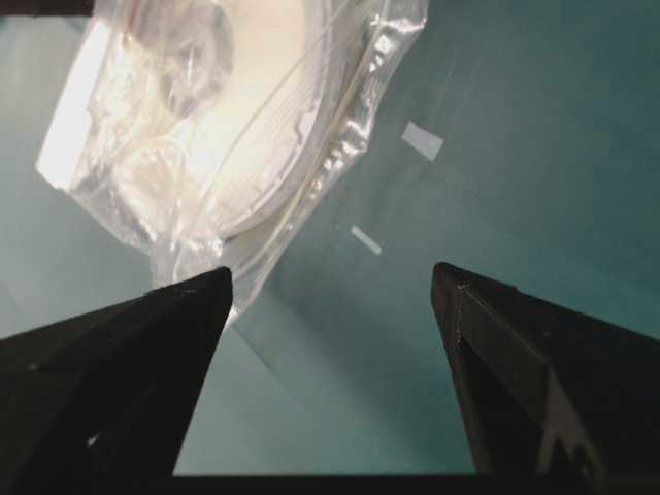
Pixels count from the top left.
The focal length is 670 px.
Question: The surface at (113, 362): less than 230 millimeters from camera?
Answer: Yes.

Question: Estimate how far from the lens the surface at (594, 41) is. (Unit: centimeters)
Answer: 20.2 centimeters.

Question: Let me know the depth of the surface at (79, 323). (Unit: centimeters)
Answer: 11.1 centimeters.

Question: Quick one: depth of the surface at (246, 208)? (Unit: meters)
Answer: 0.304 meters.

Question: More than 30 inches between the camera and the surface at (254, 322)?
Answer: No.

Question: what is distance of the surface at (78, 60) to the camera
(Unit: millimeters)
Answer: 387 millimeters.

